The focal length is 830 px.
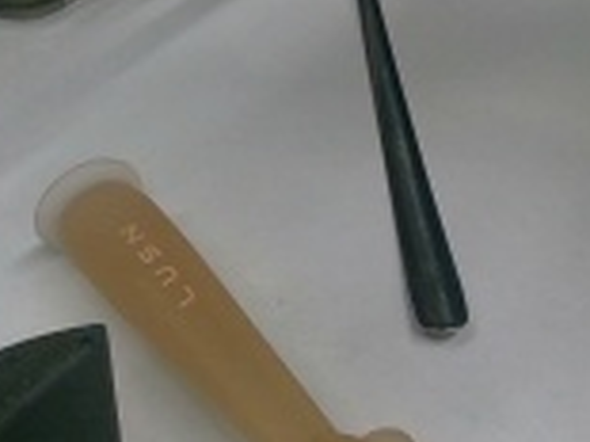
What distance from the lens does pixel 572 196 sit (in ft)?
0.596

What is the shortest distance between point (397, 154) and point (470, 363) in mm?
56

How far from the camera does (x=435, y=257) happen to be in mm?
166

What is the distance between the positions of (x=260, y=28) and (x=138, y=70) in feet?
0.111

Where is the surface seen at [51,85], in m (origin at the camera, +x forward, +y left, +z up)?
(0.206, 0.054, 0.030)

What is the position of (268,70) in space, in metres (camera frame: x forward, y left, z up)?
(0.211, 0.005, 0.036)

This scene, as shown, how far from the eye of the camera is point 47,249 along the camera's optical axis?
172mm

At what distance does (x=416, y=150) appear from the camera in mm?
190

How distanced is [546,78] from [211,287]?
11.2 centimetres

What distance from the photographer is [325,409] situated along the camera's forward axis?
0.147m

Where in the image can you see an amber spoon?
(268, 413)

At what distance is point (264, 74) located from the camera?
21.0cm

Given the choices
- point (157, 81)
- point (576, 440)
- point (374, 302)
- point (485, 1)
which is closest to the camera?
point (576, 440)

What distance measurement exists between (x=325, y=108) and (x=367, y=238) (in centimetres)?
4.2

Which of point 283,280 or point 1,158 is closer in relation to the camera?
point 283,280

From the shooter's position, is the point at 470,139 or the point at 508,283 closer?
the point at 508,283

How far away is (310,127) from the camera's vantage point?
0.646 feet

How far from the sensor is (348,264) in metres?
0.169
